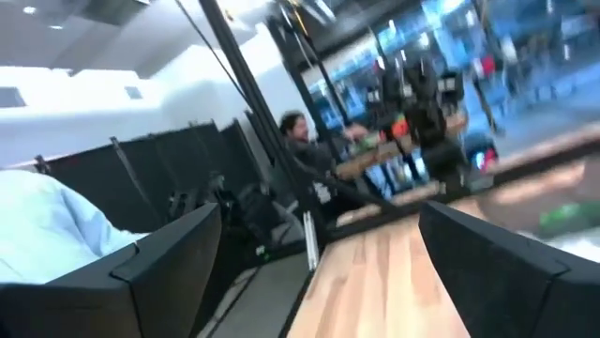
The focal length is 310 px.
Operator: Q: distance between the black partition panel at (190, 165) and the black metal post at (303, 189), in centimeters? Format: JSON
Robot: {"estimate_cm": 171.8}
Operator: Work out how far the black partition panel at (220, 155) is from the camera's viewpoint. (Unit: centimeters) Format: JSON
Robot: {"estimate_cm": 267.2}
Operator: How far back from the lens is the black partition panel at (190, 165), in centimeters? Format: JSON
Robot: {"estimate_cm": 233.1}
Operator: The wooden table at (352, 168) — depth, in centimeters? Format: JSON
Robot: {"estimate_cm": 179.6}
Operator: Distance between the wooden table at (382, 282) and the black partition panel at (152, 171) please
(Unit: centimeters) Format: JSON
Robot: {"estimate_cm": 186.9}
